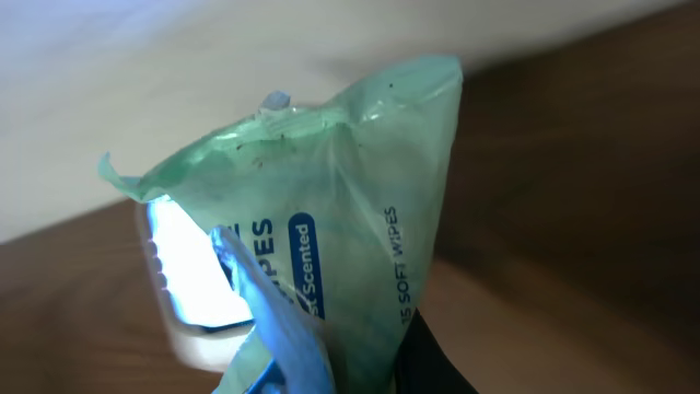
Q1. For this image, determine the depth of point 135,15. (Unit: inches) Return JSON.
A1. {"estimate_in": 6.5}

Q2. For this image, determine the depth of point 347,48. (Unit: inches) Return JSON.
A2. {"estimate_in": 7.7}

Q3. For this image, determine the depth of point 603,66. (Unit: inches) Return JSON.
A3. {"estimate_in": 7.7}

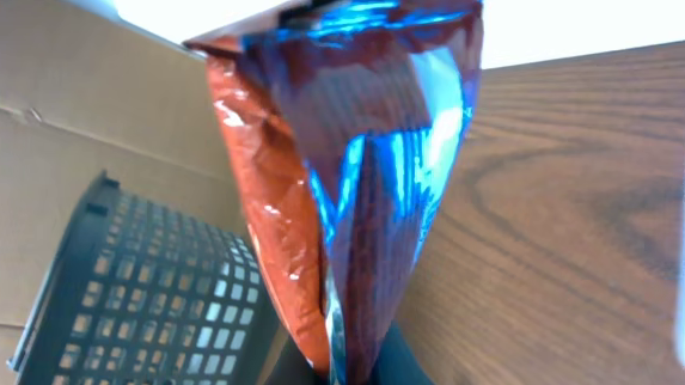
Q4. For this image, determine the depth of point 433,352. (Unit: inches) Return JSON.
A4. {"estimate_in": 11.8}

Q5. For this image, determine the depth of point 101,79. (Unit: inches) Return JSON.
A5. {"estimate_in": 27.2}

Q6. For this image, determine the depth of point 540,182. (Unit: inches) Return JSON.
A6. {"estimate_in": 10.4}

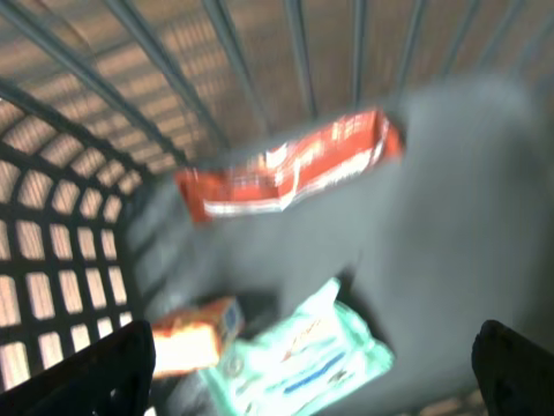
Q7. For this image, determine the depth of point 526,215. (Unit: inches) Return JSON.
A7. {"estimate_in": 11.1}

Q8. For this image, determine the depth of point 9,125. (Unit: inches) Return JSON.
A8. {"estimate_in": 8.1}

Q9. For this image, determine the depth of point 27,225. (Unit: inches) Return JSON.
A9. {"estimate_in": 9.3}

